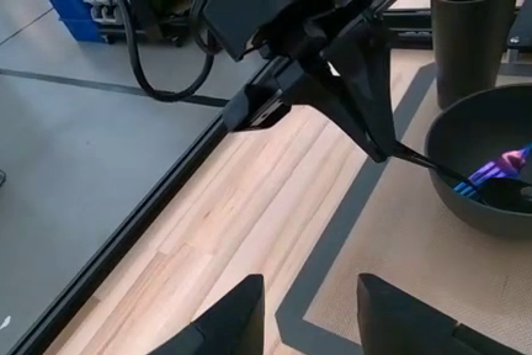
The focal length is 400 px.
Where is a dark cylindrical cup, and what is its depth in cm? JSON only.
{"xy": [472, 22], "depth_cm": 36.0}
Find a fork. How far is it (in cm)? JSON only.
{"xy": [507, 165], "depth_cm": 33.9}
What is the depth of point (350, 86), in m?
0.250
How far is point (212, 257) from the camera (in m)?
0.424
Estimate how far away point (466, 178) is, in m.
0.337
